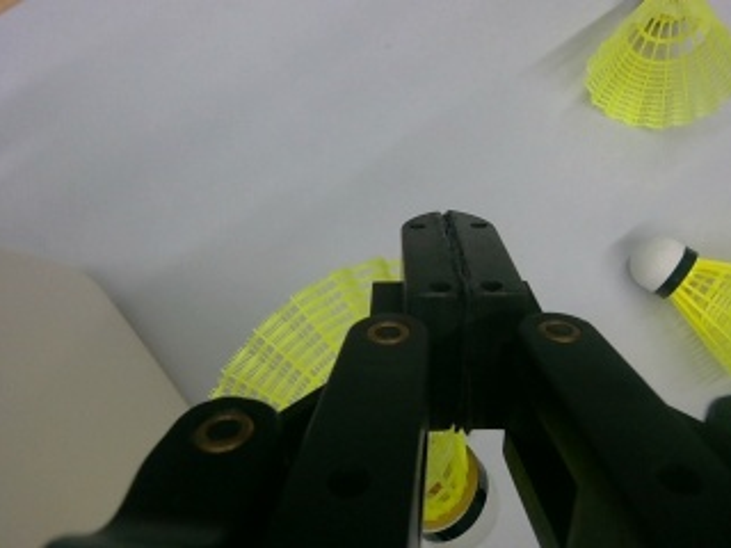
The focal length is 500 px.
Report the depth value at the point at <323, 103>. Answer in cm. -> 25.2cm
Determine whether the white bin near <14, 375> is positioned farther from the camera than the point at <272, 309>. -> no
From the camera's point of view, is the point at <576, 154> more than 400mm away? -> no
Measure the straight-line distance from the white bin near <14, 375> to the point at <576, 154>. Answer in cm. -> 24.5cm
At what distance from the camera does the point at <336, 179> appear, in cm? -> 24.8cm
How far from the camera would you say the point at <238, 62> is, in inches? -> 10.0in
